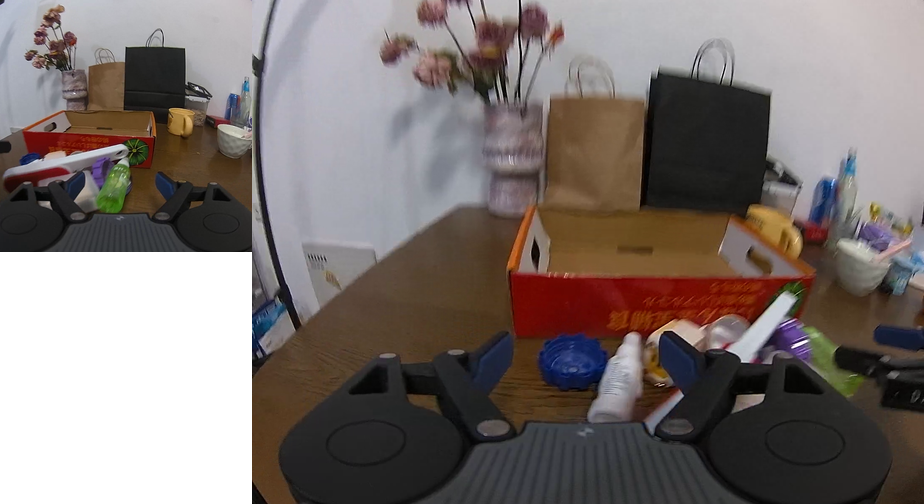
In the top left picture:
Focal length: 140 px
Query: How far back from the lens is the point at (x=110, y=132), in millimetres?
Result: About 486 mm from the camera.
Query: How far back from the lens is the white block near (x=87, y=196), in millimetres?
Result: About 165 mm from the camera.
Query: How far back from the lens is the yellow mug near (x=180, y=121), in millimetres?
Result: About 447 mm from the camera.
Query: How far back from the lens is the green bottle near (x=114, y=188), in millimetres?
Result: About 165 mm from the camera.
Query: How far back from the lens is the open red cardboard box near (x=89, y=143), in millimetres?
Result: About 286 mm from the camera.
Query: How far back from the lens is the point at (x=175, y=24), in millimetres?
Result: About 545 mm from the camera.
